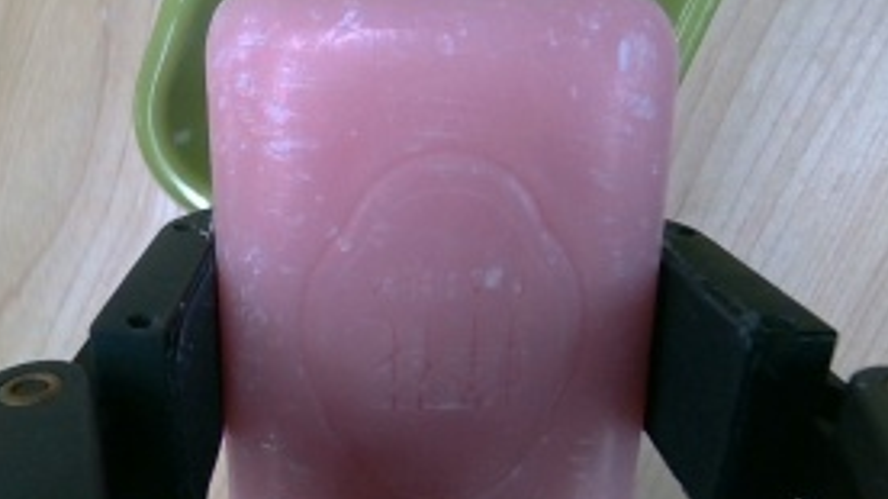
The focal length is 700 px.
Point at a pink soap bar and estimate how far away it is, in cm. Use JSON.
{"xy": [442, 117], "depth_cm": 7.3}
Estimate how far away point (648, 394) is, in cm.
8.7
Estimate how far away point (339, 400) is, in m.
0.08
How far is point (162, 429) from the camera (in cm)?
7.3
